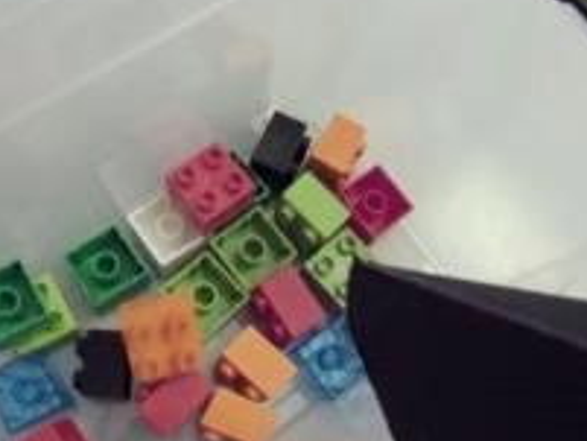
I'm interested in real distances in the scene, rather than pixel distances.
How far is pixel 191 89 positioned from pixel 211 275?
0.317ft

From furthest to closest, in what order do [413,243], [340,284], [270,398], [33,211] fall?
[413,243] > [340,284] > [270,398] > [33,211]

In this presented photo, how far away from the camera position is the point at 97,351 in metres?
0.287

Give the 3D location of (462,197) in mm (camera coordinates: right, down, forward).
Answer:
(88, -10, 335)

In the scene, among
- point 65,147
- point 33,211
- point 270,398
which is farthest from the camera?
point 270,398

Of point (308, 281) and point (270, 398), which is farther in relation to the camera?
point (308, 281)

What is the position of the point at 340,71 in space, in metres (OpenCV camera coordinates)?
(0.026, -0.077, 0.342)

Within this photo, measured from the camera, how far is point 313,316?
0.310m

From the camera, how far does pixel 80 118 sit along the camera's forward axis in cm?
23.4

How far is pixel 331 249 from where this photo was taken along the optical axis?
335 millimetres

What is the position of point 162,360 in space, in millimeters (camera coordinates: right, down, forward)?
(-56, 63, 286)

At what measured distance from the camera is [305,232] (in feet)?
1.073

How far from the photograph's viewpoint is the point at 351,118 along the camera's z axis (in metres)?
0.364

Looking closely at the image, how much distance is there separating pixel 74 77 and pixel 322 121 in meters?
0.184

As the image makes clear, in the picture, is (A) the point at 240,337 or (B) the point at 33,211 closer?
(B) the point at 33,211

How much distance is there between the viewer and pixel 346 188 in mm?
344

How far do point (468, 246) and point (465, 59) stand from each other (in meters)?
0.116

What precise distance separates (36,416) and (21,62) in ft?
0.558

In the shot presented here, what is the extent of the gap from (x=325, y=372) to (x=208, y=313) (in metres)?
0.064

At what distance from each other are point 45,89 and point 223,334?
16.4cm

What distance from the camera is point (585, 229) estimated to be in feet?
0.843

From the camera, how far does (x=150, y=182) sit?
31.5 cm

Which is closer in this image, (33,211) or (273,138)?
(33,211)
